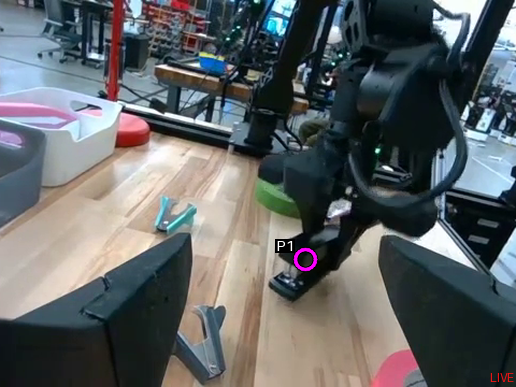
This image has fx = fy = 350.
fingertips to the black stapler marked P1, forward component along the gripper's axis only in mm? Approx. 200 millimeters
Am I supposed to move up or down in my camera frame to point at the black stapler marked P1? Down
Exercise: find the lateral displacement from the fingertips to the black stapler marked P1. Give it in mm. Right by 34 millimeters
